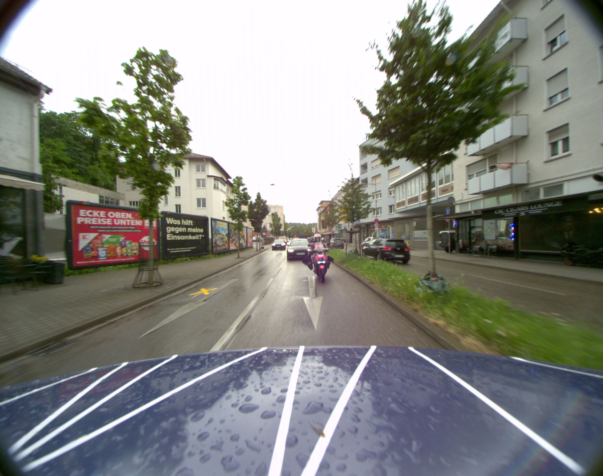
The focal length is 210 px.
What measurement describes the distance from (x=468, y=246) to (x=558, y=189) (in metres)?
6.94

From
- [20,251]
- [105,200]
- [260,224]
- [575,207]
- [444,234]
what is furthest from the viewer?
[105,200]

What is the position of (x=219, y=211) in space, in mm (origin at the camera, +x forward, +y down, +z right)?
(45254, -6165, -17808)

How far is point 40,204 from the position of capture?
25.6 ft

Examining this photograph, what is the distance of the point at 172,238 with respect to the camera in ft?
42.0

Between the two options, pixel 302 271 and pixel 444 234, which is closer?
pixel 302 271

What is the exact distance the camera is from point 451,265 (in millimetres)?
12735

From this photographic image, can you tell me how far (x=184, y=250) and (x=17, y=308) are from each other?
8.61 meters

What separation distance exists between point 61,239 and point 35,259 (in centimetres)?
105

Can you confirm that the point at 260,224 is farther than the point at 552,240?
Yes

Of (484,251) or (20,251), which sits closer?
(20,251)

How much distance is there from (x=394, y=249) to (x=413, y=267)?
1.61 m

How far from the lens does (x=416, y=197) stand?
81.6ft

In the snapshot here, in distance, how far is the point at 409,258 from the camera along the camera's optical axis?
35.4ft

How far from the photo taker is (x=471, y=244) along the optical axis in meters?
17.3

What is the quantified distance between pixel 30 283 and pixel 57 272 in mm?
1054

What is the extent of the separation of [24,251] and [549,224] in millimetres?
23437

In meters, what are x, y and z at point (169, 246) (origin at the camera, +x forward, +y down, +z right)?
(12.57, 0.35, -7.94)

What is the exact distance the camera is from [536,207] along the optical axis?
10.0 m

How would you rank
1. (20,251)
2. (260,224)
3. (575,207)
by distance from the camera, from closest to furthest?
(20,251) < (575,207) < (260,224)

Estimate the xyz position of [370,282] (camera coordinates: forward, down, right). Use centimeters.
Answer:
(682, 137, 217)

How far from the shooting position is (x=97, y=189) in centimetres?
3989

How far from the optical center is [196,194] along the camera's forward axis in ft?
145
